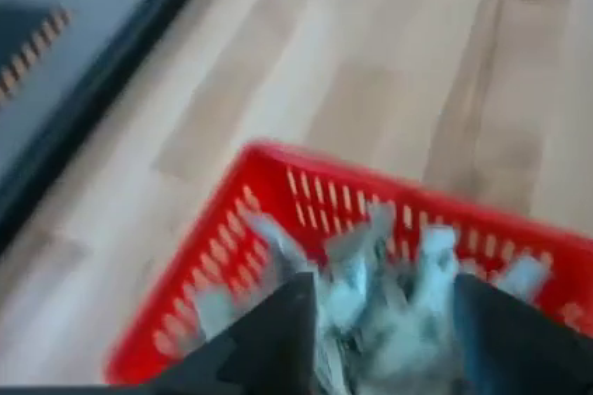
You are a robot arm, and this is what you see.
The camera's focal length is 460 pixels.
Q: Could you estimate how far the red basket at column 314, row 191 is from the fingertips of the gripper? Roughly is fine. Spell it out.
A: ten centimetres
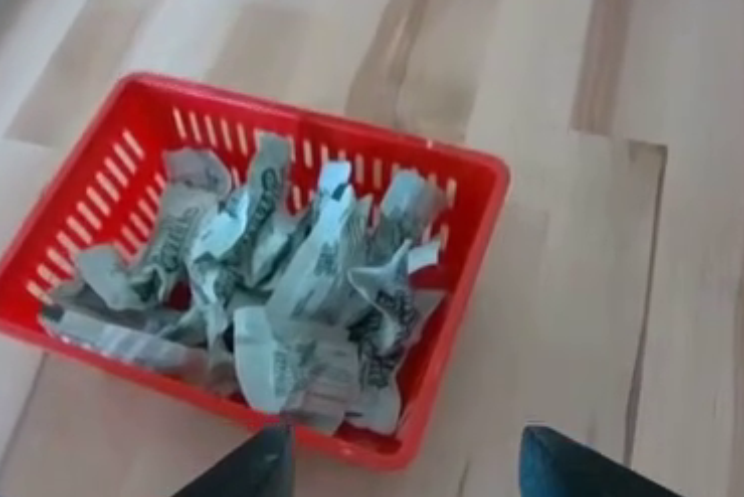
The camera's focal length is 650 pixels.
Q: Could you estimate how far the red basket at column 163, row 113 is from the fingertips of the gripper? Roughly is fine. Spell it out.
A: twenty centimetres
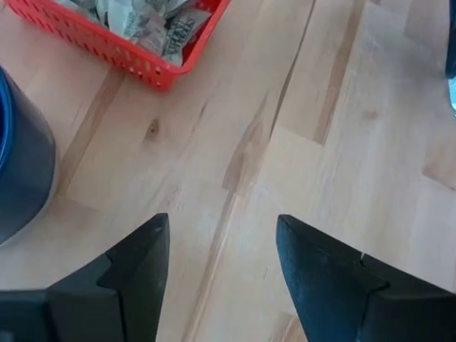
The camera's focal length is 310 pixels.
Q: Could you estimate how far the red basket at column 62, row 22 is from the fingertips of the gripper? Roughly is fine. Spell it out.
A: seventeen centimetres
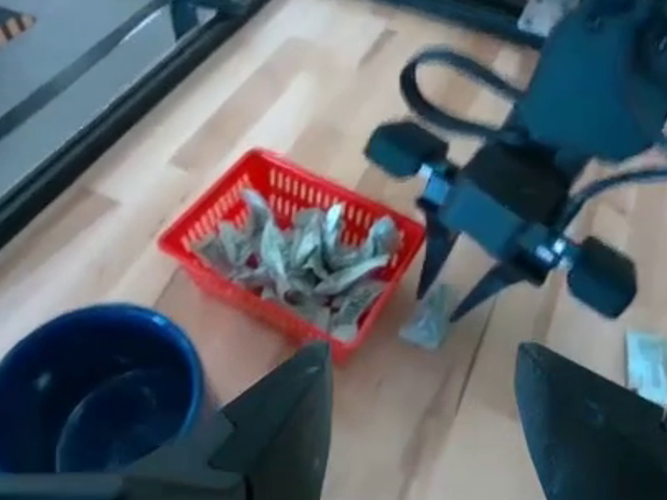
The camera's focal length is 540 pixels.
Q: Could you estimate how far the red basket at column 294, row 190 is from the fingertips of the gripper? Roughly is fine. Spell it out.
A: thirty-two centimetres
